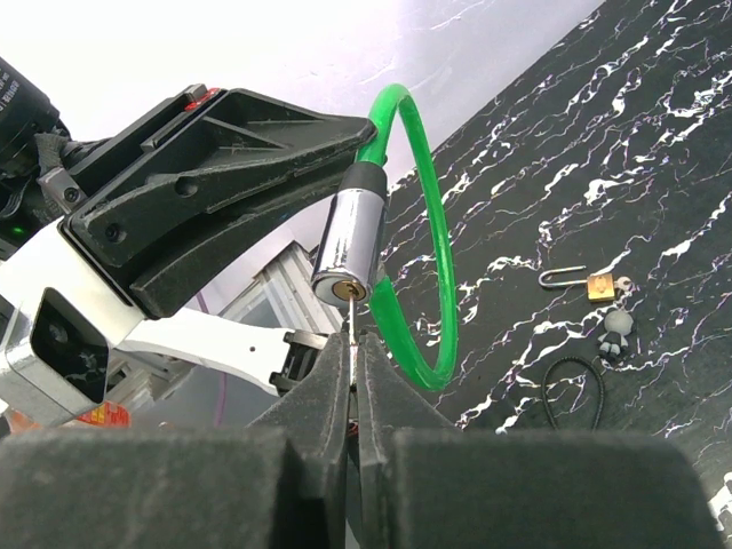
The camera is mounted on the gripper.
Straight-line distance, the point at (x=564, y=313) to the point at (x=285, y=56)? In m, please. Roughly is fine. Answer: About 0.48 m, straight-line.
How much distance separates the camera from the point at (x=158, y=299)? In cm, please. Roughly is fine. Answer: The depth is 21 cm.
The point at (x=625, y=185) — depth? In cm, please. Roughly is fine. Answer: The camera is 60 cm from the point at (x=625, y=185).
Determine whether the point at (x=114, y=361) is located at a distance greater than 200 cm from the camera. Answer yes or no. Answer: No.
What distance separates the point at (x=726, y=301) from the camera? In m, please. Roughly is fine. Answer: Estimated at 0.48 m.
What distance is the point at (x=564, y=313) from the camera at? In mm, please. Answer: Somewhere near 552 mm.
